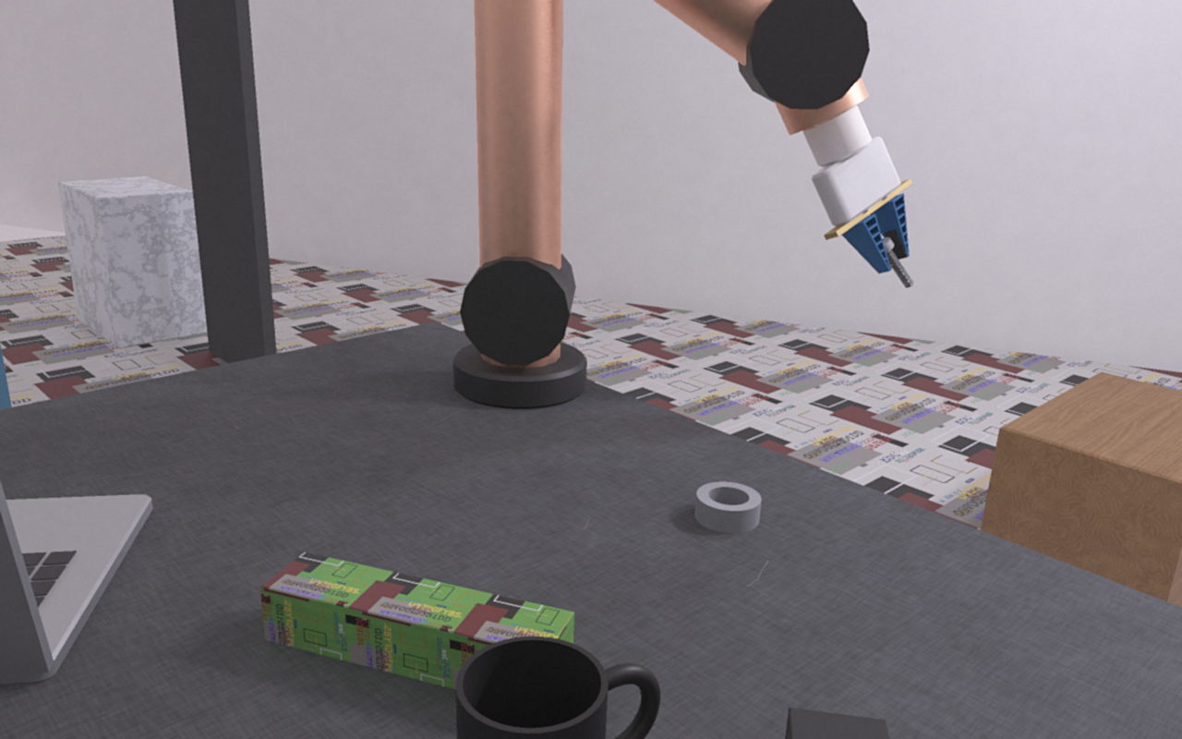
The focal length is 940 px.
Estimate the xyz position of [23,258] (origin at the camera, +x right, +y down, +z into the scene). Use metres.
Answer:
(-2.454, -0.481, 4.084)

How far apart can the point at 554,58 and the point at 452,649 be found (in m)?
0.575

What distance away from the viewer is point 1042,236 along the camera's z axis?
311.6 centimetres

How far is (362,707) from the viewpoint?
0.520m

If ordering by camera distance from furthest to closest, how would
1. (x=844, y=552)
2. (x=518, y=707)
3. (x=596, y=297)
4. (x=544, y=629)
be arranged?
(x=596, y=297) → (x=844, y=552) → (x=544, y=629) → (x=518, y=707)

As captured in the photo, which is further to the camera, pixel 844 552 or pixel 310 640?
pixel 844 552

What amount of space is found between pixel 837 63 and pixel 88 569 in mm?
730

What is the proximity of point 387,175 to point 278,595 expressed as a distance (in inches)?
139.17

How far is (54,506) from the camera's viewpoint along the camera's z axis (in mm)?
701

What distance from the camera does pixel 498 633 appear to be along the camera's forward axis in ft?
1.719

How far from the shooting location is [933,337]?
333.3cm

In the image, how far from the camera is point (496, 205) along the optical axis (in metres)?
0.915

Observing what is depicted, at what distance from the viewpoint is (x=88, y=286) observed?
3.075 meters

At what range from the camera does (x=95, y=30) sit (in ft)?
13.783

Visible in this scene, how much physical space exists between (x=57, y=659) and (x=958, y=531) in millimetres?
624

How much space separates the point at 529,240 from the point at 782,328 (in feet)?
8.591

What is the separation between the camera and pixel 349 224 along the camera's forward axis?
4039 millimetres

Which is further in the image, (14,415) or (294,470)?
(14,415)

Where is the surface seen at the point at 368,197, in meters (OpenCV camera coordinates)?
(-0.932, -0.723, 3.965)

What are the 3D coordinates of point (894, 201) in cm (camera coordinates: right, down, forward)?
(30.2, -16.7, 94.0)

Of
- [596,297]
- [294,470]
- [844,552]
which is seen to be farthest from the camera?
[596,297]

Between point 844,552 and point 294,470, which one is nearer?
point 844,552

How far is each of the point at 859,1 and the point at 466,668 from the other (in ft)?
10.265
